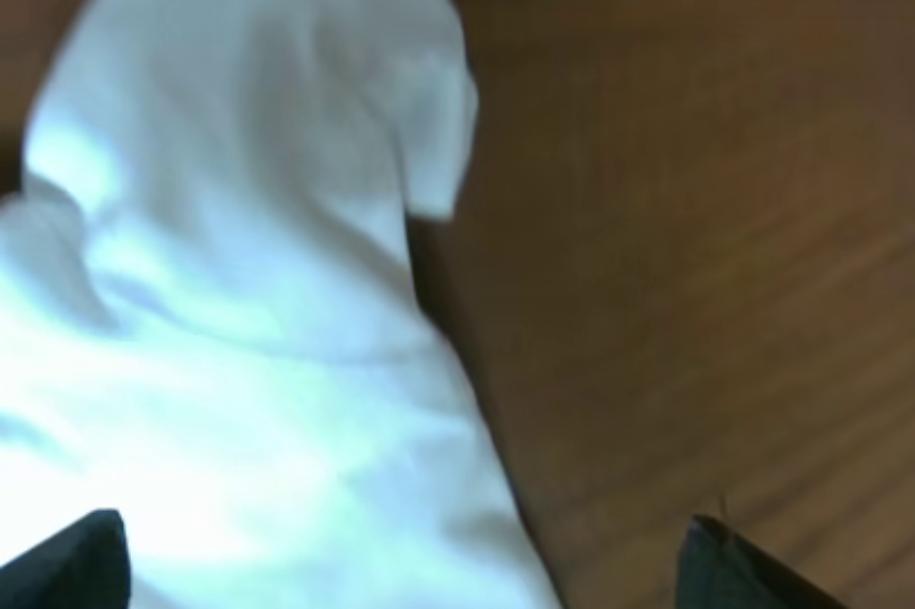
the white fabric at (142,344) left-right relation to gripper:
left
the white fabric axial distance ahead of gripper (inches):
3.6
